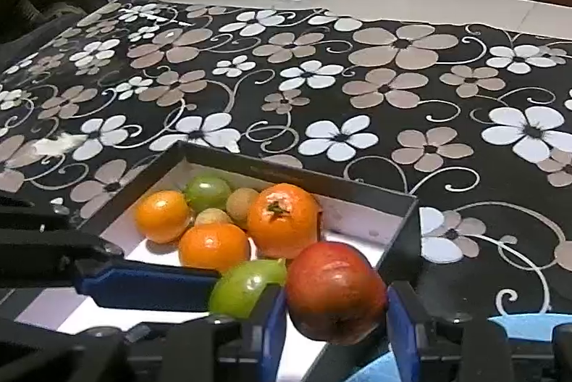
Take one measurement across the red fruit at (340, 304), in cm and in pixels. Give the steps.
True span ≈ 2.9 cm
Edges: (299, 253), (366, 336)
Apparent span = √((366 − 299)² + (336 − 253)²) = 107 px
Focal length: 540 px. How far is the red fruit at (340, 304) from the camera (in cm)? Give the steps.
Distance = focal length × true span ÷ apparent span = 540 × 2.9 ÷ 107 = 14.6 cm
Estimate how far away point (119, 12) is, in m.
0.730
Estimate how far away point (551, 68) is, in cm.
43.3
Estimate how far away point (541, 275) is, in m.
0.269
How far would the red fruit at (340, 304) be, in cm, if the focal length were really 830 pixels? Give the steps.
Distance = focal length × true span ÷ apparent span = 830 × 2.9 ÷ 107 = 22.5 cm
